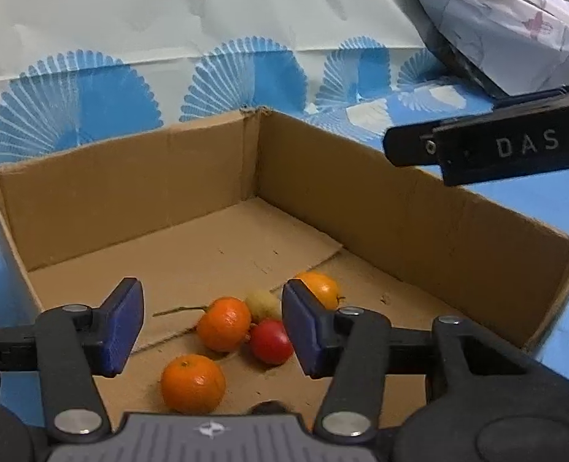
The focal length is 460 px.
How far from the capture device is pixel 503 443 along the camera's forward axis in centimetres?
5.7

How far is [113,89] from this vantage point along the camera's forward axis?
57.3cm

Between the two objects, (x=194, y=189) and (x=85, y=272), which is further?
(x=194, y=189)

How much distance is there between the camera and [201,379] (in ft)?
0.86

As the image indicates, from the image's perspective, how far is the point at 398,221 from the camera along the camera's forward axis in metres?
0.38

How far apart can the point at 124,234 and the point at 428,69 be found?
939mm

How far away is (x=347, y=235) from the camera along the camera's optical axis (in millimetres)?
428

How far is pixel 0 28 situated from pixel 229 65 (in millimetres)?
362

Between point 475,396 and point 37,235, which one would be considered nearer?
point 475,396

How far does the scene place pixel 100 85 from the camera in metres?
0.56

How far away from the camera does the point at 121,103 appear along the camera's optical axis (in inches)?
23.17

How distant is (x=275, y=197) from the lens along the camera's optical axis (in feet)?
1.60

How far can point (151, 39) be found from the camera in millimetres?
595

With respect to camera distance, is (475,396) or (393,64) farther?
(393,64)

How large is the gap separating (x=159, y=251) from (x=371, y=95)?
70.0 centimetres

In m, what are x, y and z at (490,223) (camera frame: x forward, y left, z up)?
(0.311, -0.152, 0.002)

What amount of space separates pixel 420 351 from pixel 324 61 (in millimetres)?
818

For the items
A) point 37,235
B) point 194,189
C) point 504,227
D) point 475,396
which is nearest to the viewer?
point 475,396

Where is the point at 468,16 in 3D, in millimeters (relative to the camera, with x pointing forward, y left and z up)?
(936, -456, 487)

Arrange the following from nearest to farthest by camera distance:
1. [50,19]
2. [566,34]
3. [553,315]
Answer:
[553,315] → [50,19] → [566,34]

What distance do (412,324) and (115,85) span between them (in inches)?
19.12

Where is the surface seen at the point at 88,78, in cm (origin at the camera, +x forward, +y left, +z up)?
(54.3, 25.8, 20.1)

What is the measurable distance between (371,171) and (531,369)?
0.32 meters
